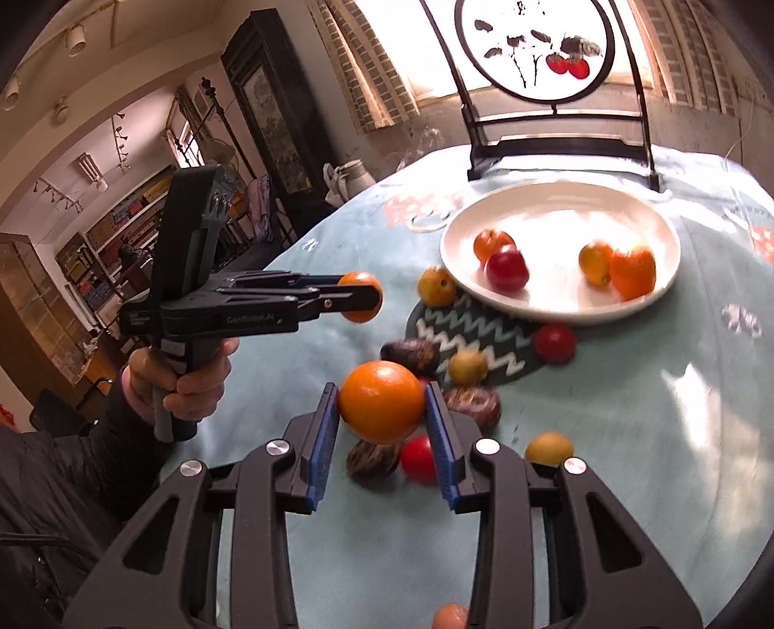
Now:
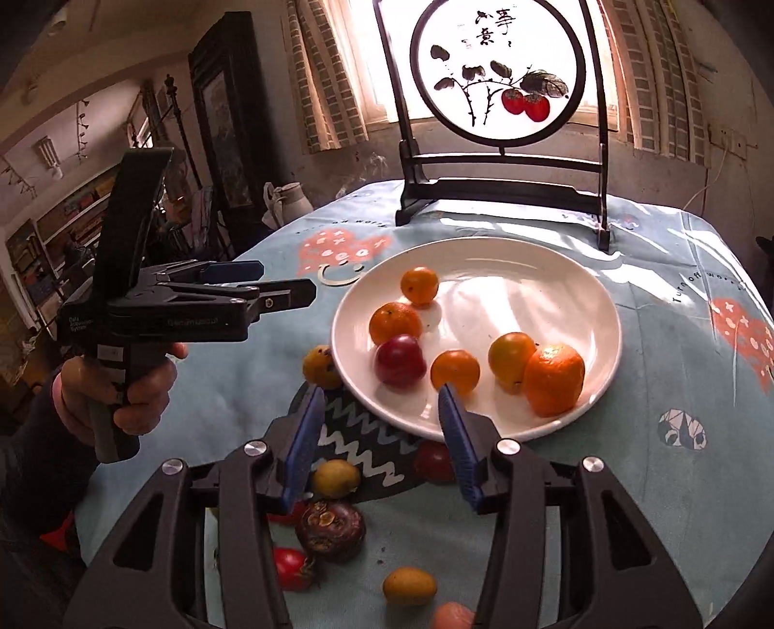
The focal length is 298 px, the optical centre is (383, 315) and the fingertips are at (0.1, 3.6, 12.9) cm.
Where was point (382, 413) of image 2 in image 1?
[504, 305]
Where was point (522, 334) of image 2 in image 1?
[602, 242]
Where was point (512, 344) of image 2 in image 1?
[596, 249]
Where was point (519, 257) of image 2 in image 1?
[586, 193]
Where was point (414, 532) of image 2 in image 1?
[543, 407]
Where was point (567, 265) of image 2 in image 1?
[627, 198]
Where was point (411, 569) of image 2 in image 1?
[548, 434]
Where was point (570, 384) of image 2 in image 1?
[648, 272]
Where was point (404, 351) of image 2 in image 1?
[509, 258]
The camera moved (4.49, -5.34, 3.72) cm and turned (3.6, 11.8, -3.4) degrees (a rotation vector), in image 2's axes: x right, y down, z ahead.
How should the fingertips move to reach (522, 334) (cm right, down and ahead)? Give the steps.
In image 1: (602, 242)
Lens distortion: too large to triangulate
Depth ~ 19.5 cm
Right of the camera ~ 9.8 cm
Down from the camera ~ 1.3 cm
From the fingertips = (right, down, depth) - fingertips = (9.8, 1.3, 19.5) - (0.1, 3.6, 12.9) = (9.7, -2.3, 6.6) cm
Is that point where the fingertips would close? no
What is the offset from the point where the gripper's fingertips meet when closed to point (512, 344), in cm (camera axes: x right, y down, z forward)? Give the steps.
In image 1: (596, 249)
Lens distortion: too large to triangulate
Depth ~ 19.2 cm
Right of the camera ~ 8.9 cm
Down from the camera ~ 2.0 cm
From the fingertips = (right, down, depth) - fingertips = (8.9, 2.0, 19.2) - (0.1, 3.6, 12.9) = (8.8, -1.6, 6.3) cm
Is that point where the fingertips would close? no
